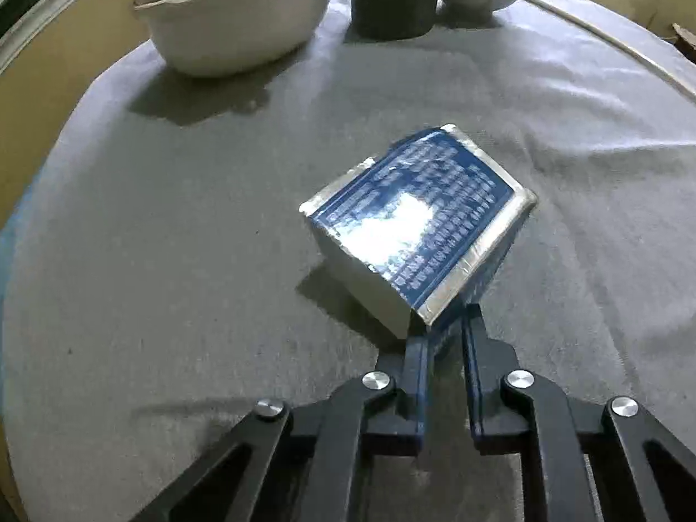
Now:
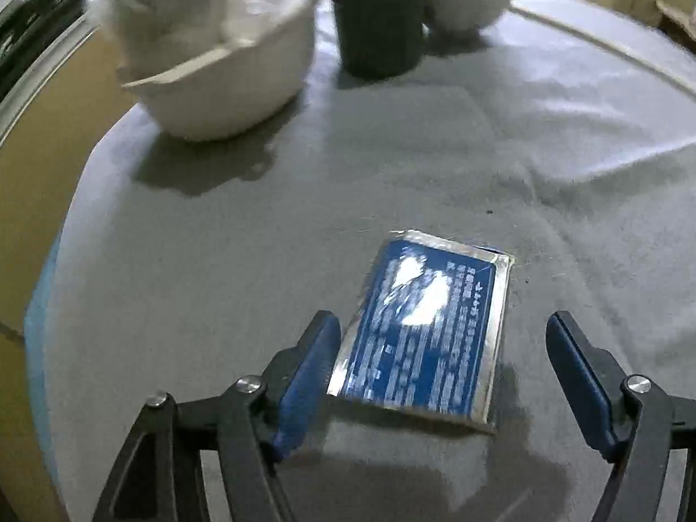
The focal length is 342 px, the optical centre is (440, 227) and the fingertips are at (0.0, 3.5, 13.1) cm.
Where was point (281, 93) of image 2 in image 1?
[288, 37]
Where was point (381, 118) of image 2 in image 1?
[383, 73]
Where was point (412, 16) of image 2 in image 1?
out of view
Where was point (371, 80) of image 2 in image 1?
[378, 40]
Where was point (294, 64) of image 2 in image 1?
[306, 11]
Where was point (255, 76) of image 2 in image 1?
[267, 14]
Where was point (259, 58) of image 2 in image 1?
out of view
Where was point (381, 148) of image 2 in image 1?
[379, 98]
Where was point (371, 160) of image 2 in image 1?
[368, 108]
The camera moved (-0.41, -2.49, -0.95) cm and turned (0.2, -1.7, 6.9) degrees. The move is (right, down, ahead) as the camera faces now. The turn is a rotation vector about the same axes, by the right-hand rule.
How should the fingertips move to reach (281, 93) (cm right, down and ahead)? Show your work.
Same point in image 1: (288, 37)
Lens distortion: too large to triangulate
Estimated depth ≈ 21.1 cm
Right of the camera ≈ -11.4 cm
Down from the camera ≈ -9.5 cm
Offset = (right, down, depth) − fingertips = (-11.4, -9.5, 21.1) − (0.0, 3.5, 13.1) = (-11.4, -13.0, 8.0) cm
Is that point where the fingertips would close? no
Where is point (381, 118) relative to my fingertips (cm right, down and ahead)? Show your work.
Same point in image 1: (383, 73)
Lens distortion: too large to triangulate
Estimated depth ≈ 23.1 cm
Right of the camera ≈ -4.2 cm
Down from the camera ≈ -7.7 cm
Offset = (right, down, depth) − fingertips = (-4.2, -7.7, 23.1) − (0.0, 3.5, 13.1) = (-4.2, -11.2, 10.0) cm
Is that point where the fingertips would close? no
